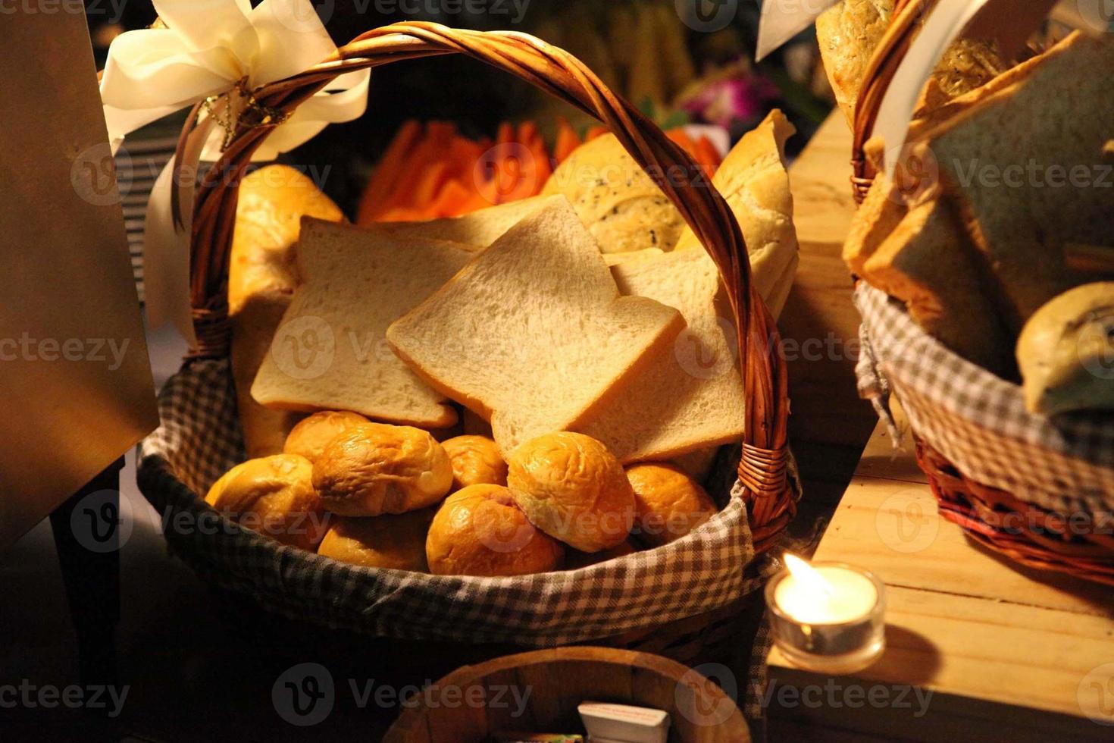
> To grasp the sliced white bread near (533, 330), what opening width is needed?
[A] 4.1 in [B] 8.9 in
A
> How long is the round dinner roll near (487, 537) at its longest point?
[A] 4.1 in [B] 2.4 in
B
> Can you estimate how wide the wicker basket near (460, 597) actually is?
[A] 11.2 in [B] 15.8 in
A
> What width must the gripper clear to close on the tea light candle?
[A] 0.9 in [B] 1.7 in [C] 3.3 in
B
